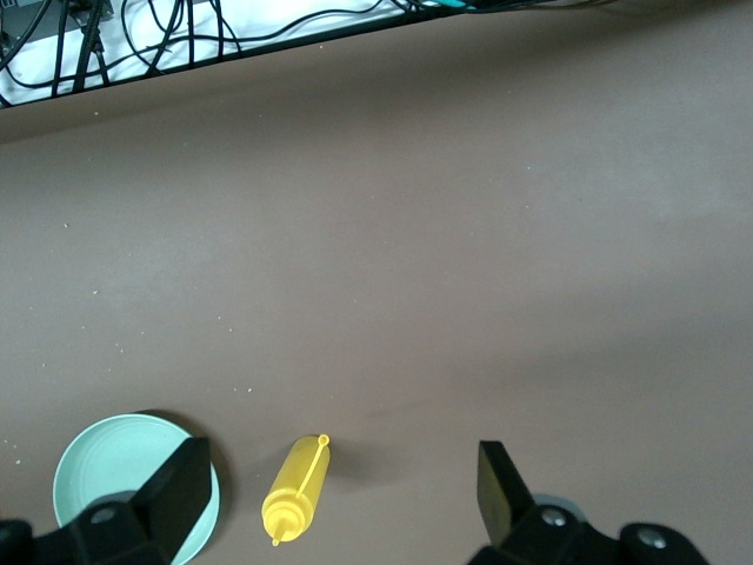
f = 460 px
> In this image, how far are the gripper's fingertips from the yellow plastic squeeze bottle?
290 millimetres
